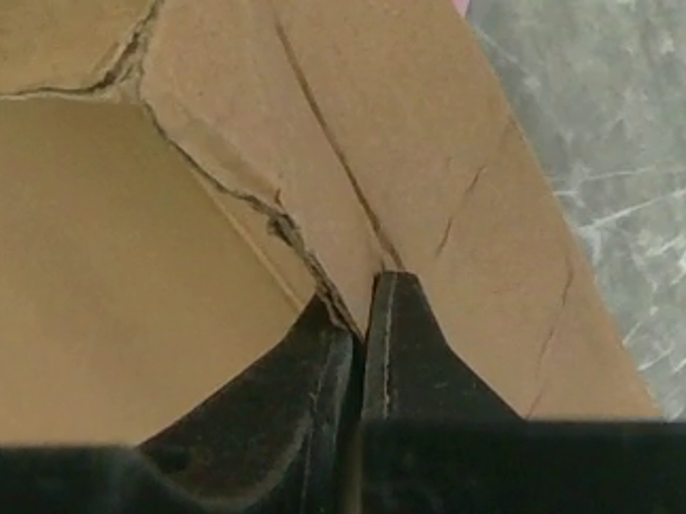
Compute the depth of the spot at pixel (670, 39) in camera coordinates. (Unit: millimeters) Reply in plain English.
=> The depth of the spot at pixel (670, 39) is 421 millimeters.
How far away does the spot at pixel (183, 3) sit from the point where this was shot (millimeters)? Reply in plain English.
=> From the viewpoint of this photo, the spot at pixel (183, 3) is 89 millimeters away.
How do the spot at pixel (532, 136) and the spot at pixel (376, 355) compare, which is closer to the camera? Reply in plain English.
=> For the spot at pixel (532, 136) versus the spot at pixel (376, 355), closer to the camera is the spot at pixel (376, 355).
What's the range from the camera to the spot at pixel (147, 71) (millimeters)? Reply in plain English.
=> The spot at pixel (147, 71) sits 85 millimeters from the camera.
